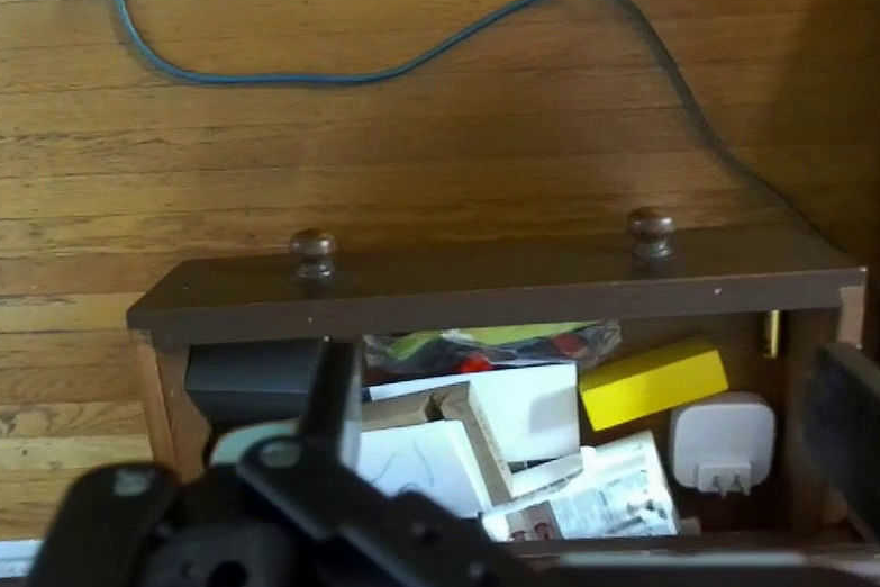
Do you know how wide the white charger at (723,438) is?
[A] 33 millimetres
[B] 62 millimetres
[C] 118 millimetres
[D] 222 millimetres
=> B
Any idea how wide the yellow block at (652,384) is?
[A] 19 millimetres
[B] 37 millimetres
[C] 70 millimetres
=> B
how long the yellow block at (652,384) in real life
[A] 82 millimetres
[B] 18 millimetres
[C] 38 millimetres
[D] 8 millimetres
=> A
depth of the white charger at (723,438)
[A] 493 millimetres
[B] 846 millimetres
=> A
How far does the yellow block at (652,384) lie from the point of view of this shot?
[A] 477 millimetres
[B] 267 millimetres
[C] 149 millimetres
=> A
What is the distance between the yellow block at (652,384) and the white charger at (723,438), measured point to point?
[A] 299 millimetres
[B] 60 millimetres
[C] 175 millimetres
[D] 103 millimetres
=> B
